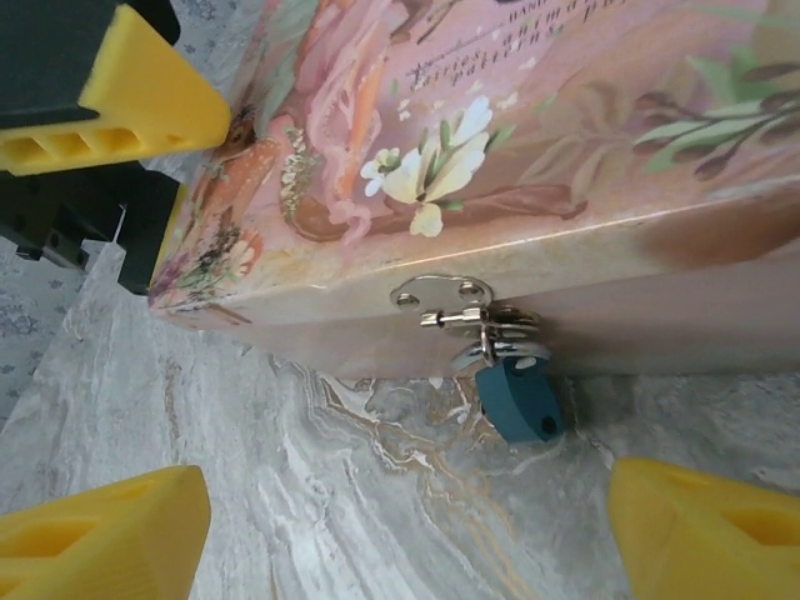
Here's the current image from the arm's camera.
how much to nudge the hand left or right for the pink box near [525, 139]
2.0 centimetres right
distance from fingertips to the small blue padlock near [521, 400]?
4.2 centimetres
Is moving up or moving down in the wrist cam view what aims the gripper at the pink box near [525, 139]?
up
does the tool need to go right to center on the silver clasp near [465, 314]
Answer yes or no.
yes
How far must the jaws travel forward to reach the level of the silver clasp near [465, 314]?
2.1 centimetres
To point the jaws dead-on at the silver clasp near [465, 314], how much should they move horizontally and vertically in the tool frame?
1.2 centimetres right, then 2.6 centimetres up
